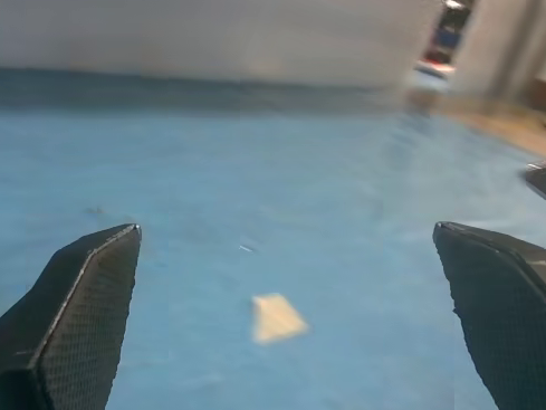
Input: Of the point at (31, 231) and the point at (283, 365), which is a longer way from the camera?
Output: point at (31, 231)
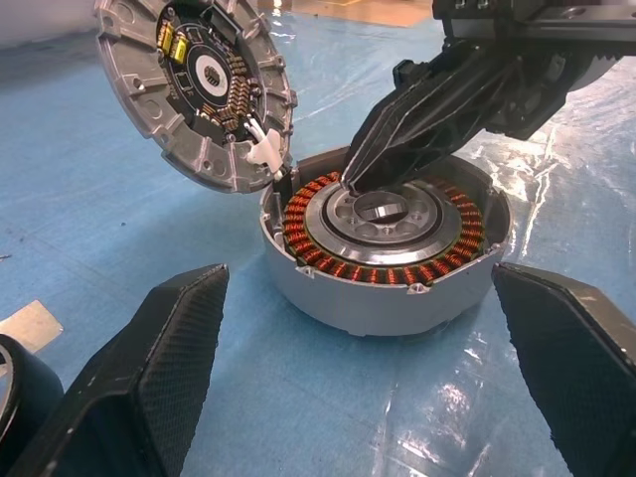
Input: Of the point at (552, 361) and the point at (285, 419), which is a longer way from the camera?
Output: point at (285, 419)
